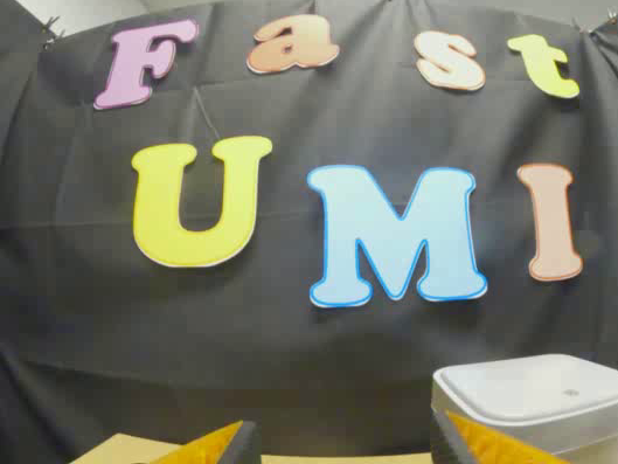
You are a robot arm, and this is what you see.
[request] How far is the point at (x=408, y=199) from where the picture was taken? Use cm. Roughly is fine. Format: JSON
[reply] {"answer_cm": 90}
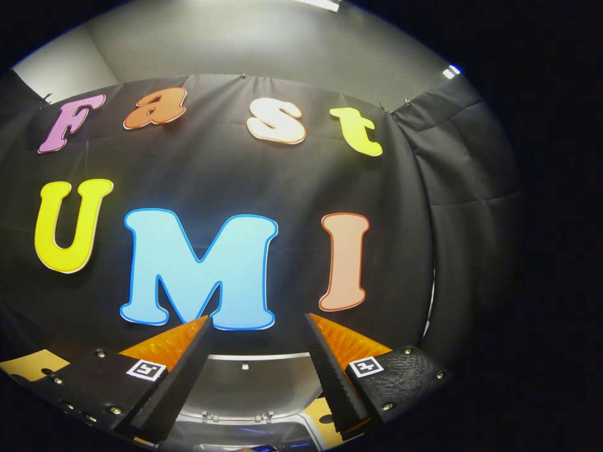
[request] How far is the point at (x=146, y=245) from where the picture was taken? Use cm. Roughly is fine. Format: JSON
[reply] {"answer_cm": 32}
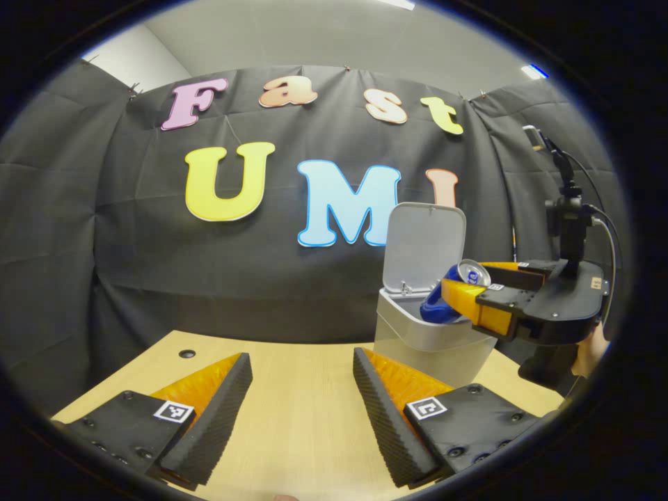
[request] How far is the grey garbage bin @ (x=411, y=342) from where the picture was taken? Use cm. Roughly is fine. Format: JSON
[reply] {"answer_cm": 30}
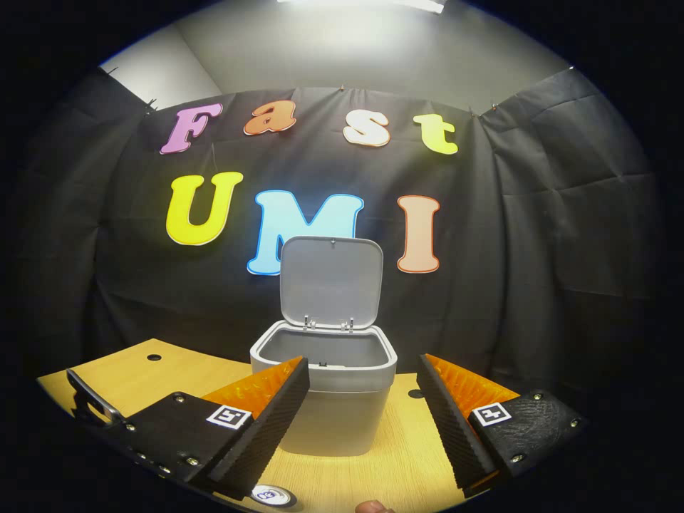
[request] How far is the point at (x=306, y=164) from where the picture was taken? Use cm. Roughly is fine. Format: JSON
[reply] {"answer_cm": 72}
